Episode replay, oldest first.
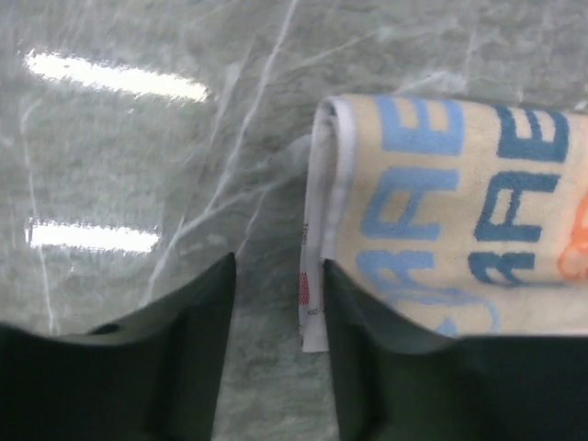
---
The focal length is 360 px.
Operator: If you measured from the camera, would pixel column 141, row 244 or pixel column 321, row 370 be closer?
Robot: pixel column 141, row 244
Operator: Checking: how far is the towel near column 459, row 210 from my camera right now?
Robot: 16.5 centimetres
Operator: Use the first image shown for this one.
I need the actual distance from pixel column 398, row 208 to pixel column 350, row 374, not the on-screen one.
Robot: 10.0 centimetres
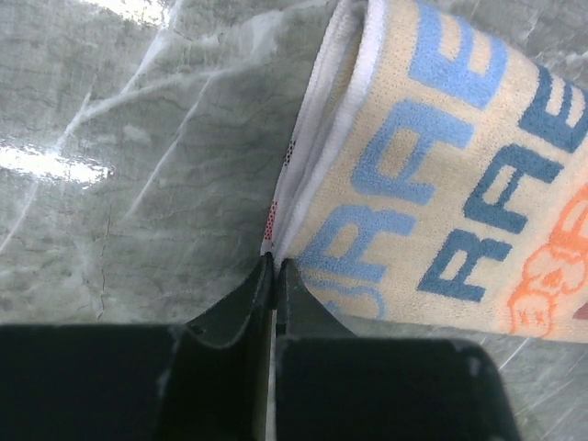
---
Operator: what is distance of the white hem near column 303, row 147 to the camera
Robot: 13.4 centimetres
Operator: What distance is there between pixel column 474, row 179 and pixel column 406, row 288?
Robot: 5.5 centimetres
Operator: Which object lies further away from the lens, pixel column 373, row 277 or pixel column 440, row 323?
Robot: pixel column 440, row 323
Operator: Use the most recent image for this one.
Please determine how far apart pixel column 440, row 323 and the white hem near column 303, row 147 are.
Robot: 11.4 centimetres
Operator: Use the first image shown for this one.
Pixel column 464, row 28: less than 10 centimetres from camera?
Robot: no
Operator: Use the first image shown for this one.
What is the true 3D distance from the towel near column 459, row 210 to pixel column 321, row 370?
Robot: 11.0 centimetres
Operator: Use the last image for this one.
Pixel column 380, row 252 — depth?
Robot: 15.0 centimetres
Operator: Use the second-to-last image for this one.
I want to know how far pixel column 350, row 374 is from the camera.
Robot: 6.9 centimetres
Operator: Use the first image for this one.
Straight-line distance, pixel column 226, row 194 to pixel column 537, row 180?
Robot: 14.8 centimetres
